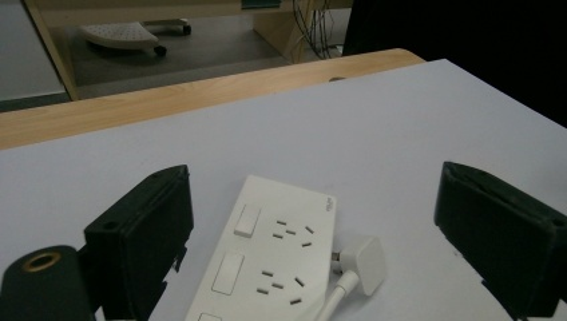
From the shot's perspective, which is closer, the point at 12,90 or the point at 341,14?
the point at 12,90

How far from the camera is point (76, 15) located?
1.11 meters

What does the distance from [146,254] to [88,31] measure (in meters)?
1.95

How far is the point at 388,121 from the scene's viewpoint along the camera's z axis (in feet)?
1.33

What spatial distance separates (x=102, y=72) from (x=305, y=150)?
1.57 m

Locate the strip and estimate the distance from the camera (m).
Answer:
(268, 261), 0.212 m

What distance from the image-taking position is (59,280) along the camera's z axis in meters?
0.05

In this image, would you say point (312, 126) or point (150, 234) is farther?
point (312, 126)

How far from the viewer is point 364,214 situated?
0.29m

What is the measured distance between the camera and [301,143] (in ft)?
1.14

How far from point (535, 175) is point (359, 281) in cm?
31.1

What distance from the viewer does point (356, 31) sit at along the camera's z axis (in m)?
1.36

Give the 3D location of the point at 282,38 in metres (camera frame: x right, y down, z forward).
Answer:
(-0.007, -0.757, 1.788)

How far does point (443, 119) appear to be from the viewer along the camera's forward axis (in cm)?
42.5

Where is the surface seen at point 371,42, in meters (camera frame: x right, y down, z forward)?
(0.388, -0.528, 1.288)

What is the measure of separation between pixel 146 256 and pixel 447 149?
15.61 inches

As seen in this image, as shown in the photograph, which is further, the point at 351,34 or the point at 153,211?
the point at 351,34

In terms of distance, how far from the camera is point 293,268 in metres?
0.21
